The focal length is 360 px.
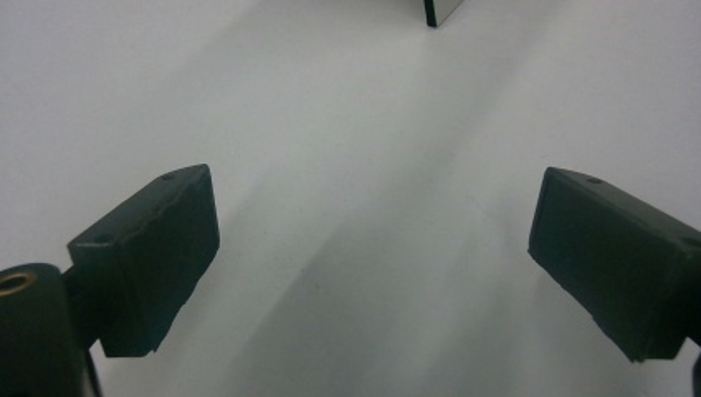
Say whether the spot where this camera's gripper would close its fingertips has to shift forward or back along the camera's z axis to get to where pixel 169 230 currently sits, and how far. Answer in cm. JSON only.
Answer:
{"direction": "back", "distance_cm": 3.3}

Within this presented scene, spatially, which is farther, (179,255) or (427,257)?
(427,257)

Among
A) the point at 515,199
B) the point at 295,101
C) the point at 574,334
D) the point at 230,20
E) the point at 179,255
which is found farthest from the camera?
the point at 230,20

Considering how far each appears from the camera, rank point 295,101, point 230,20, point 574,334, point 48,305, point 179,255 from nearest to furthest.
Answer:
point 48,305 < point 179,255 < point 574,334 < point 295,101 < point 230,20

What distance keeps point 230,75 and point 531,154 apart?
0.14 metres

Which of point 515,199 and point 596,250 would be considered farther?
point 515,199

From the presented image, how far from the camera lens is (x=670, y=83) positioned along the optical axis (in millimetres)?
137

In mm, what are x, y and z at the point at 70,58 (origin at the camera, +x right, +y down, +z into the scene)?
(-155, -77, 197)

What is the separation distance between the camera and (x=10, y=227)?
0.15m

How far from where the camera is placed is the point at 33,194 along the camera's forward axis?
153 mm

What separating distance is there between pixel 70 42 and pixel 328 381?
23.3cm

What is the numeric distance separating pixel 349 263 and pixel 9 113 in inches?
7.66

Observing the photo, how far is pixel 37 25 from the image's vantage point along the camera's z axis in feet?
0.71

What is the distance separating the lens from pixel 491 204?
0.12 metres

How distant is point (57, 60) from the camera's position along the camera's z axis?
0.649 ft

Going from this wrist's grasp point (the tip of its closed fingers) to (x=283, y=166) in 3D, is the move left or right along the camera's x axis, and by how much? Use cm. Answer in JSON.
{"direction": "left", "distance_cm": 3.1}

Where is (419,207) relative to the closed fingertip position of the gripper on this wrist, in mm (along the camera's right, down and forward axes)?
(19, 8, 19)

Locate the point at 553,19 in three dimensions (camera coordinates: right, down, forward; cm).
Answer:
(9.2, -8.2, 16.2)

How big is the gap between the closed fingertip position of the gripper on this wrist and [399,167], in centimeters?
3.2

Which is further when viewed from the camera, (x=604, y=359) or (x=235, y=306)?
(x=235, y=306)

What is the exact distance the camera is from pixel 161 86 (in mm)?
175

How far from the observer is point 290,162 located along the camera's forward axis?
143 millimetres

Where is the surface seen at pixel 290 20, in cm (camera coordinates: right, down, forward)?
(-3.2, -9.3, 18.7)

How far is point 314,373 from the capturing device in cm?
10.5

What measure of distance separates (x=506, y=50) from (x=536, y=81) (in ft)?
0.07
